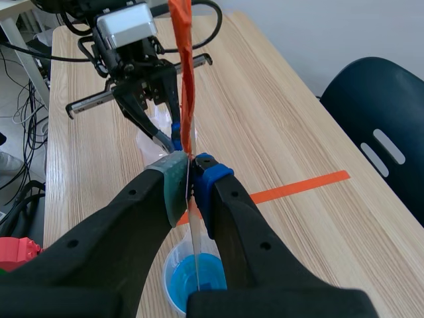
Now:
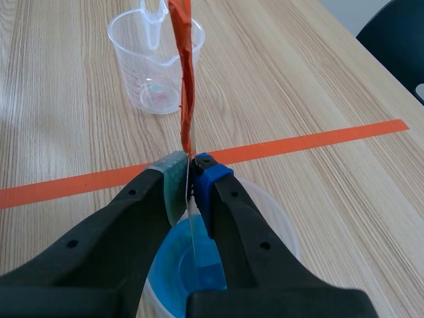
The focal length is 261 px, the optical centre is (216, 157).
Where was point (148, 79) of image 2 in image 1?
hidden
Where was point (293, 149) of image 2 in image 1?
[261, 200]
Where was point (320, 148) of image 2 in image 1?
[281, 198]
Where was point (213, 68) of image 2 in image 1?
[207, 139]
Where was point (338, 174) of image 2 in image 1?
[292, 217]
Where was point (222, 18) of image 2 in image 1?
[214, 93]
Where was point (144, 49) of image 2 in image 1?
hidden
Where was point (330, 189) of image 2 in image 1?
[286, 228]
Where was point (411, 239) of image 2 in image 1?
[339, 262]
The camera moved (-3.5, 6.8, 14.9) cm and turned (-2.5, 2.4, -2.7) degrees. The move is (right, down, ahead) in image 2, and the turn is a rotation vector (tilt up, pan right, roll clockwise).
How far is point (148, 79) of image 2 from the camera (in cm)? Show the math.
In image 1: hidden, so can't triangulate
Depth by eye ≈ 25.0 cm
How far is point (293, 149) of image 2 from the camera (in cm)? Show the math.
In image 1: (261, 200)
Lens distortion: small
Corrected for the turn = (261, 200) rotated by (2.5, -2.4, 2.7) degrees = (248, 190)
Disparity in x = 248 - 293 = -45 px
Pixels from centre = 248 - 216 = 32 px
Depth = (focal length × move right - pixels from centre × move ahead) / disparity = (261 × (-3.5) - 32 × 14.9) / (-45) = (-913.5 - 476.8) / (-45) = -1390.3 / (-45) = 30.9 cm
